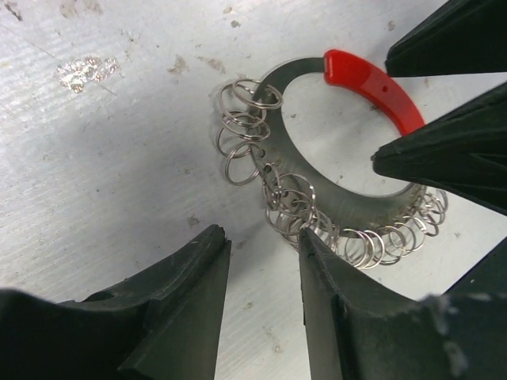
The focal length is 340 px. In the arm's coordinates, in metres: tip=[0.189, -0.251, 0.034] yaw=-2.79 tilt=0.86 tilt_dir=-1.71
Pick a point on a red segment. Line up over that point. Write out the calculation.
Red segment: pixel (350, 73)
Spot straight below the gripper: (240, 221)
Error right in the image ≈ 0.062 m
Error up in the image ≈ 0.075 m
Image right, in the arm's axes = (cos(yaw), sin(yaw)) = (cos(-2.79), sin(-2.79)) = (-0.939, -0.344)
Image up, in the arm's axes = (-sin(yaw), cos(yaw)) = (0.344, -0.939)
Move = error right · image right + error up · image up = 0.062 · (-0.939, -0.344) + 0.075 · (0.344, -0.939) = (-0.032, -0.092) m
New position = tip + move = (0.189, -0.251) + (-0.032, -0.092) = (0.157, -0.343) m
Length of the move = √((-0.032)² + (-0.092)²) = 0.097 m
Lined up to begin with (within 0.02 m)? 0.097 ≥ 0.02, so no
